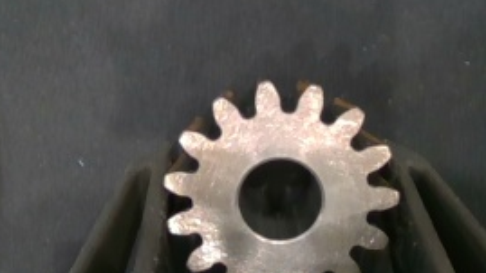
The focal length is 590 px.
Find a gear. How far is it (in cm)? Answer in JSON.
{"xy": [277, 136], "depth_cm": 10.7}
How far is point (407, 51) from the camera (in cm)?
12.2
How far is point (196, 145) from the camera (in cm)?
10.8
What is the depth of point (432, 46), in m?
0.12
